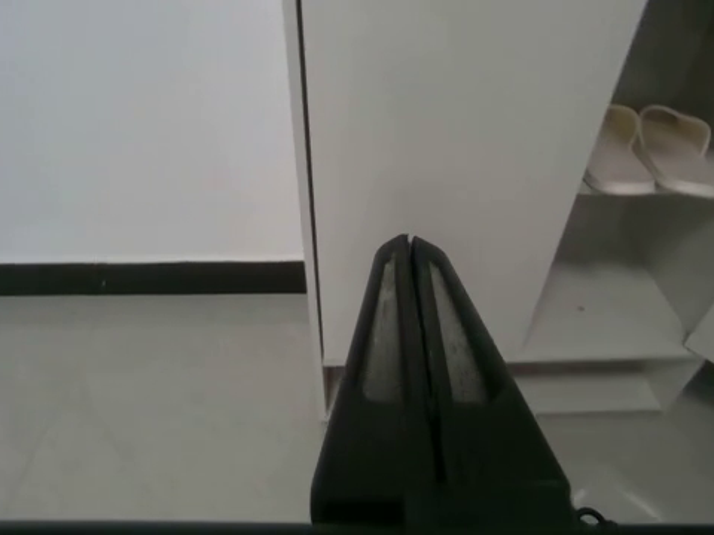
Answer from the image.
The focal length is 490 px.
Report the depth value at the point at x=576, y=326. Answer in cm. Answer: 72.9 centimeters.
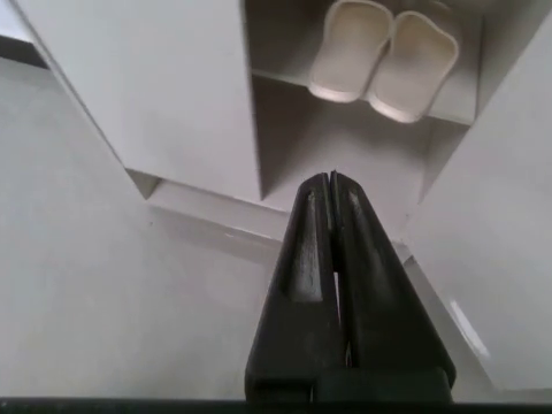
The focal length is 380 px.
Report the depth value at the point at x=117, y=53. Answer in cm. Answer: 47.3 centimeters.
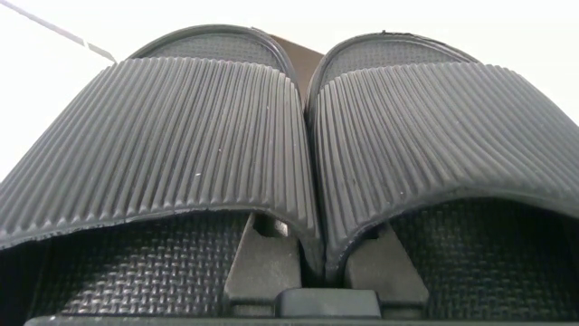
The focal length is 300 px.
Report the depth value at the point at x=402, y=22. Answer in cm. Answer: 51.7 centimeters.
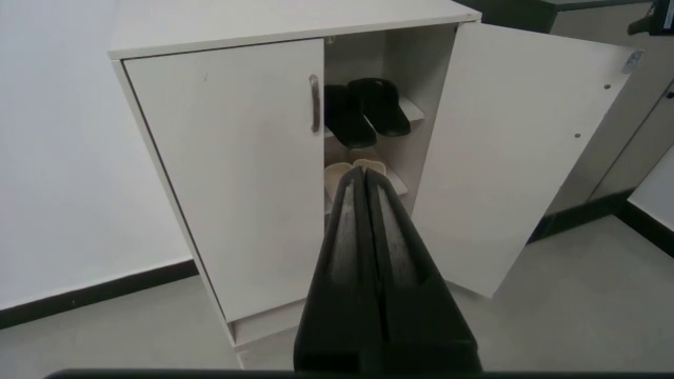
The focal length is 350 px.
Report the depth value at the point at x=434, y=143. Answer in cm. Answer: 75.3 centimeters.
